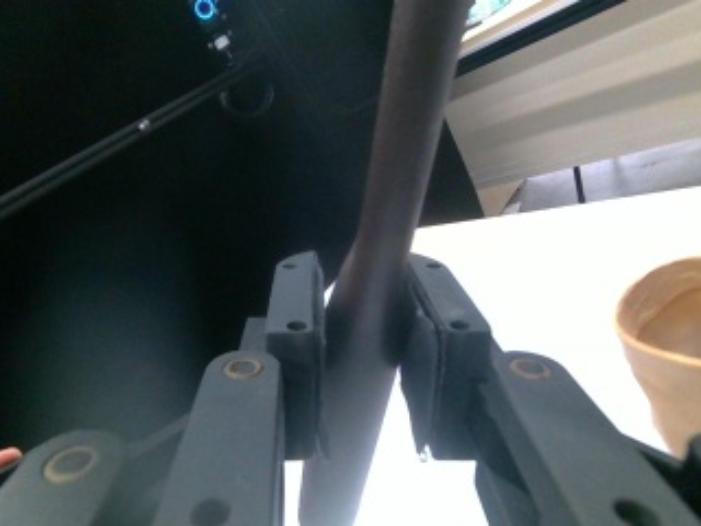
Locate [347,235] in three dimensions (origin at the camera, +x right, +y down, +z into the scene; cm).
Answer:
(-1.5, -9.7, 169.9)

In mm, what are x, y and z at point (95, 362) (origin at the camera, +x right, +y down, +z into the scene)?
(-643, 251, 1149)

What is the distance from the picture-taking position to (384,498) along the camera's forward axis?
280 mm

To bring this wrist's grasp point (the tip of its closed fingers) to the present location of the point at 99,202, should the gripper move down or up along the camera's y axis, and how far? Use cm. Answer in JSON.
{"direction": "up", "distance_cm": 16.2}

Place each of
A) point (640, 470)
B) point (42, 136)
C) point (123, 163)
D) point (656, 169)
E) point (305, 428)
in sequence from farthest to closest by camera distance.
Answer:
point (656, 169) → point (123, 163) → point (42, 136) → point (305, 428) → point (640, 470)

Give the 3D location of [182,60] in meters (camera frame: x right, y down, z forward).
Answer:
(-0.496, -0.599, 1.366)

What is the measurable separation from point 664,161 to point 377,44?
105.4 cm

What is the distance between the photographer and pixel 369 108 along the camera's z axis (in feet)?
4.565

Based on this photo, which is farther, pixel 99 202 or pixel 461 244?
pixel 99 202

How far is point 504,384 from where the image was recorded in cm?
6.8

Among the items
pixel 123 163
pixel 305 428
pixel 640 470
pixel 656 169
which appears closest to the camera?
pixel 640 470

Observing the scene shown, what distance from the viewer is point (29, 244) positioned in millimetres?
1073

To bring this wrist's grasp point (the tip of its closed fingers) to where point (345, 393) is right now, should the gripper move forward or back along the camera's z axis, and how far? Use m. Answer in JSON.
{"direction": "back", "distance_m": 0.019}

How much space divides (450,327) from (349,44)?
1371mm

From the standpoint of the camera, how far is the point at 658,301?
0.213m

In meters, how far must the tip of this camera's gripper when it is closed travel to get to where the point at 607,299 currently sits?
0.270

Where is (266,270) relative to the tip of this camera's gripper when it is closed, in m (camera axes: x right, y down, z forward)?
(-0.267, 0.018, 1.369)

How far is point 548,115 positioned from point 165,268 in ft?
3.954

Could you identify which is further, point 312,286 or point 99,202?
point 99,202

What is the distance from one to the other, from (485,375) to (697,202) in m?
0.410

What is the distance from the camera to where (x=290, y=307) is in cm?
8.2

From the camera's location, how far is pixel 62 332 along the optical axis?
43.62 inches

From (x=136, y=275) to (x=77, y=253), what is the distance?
6.11 inches

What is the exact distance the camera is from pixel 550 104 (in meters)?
1.437

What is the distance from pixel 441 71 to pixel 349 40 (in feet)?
4.436

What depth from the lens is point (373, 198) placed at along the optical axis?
8.1 cm
